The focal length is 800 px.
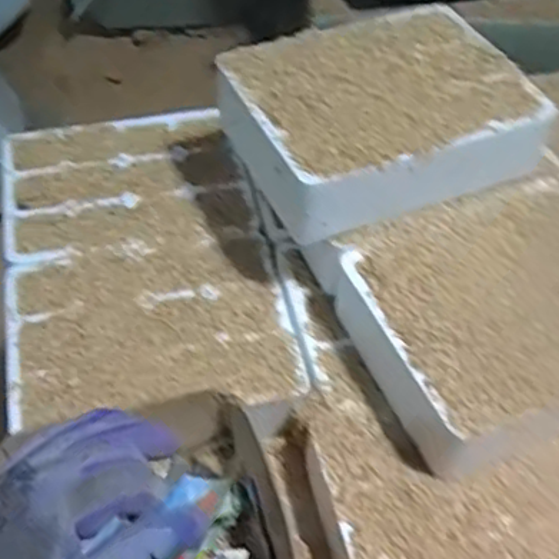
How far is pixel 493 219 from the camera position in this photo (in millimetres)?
683

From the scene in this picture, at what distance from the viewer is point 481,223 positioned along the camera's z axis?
679 mm

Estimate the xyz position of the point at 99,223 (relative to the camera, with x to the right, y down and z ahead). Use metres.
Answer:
(-0.174, -0.054, 0.762)

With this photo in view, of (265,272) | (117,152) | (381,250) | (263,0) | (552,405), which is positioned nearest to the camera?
(552,405)

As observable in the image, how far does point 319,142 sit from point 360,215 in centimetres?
7.3

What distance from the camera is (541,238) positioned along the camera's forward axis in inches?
26.43

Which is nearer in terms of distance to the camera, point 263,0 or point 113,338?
point 113,338

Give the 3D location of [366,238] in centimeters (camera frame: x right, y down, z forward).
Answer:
(7.2, -3.5, 66.4)

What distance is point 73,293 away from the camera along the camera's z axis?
70.3 centimetres

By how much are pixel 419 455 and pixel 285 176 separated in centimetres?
24.0

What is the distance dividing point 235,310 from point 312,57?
0.232m

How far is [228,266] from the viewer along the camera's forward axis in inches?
28.70

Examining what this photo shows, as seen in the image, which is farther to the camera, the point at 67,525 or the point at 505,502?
the point at 505,502

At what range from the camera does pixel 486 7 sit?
1.647 metres

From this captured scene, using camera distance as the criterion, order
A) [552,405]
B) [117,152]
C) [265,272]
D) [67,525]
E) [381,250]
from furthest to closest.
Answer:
[117,152], [265,272], [381,250], [552,405], [67,525]

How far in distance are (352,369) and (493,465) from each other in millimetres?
134

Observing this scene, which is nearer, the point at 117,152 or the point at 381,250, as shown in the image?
the point at 381,250

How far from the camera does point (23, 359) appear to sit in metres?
0.655

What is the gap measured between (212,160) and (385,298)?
27.5cm

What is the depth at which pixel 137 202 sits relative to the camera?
783mm

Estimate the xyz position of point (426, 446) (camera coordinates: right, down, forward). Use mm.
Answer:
(109, 124, 600)

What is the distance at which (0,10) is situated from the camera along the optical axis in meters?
2.074

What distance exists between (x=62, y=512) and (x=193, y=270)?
1.385 feet
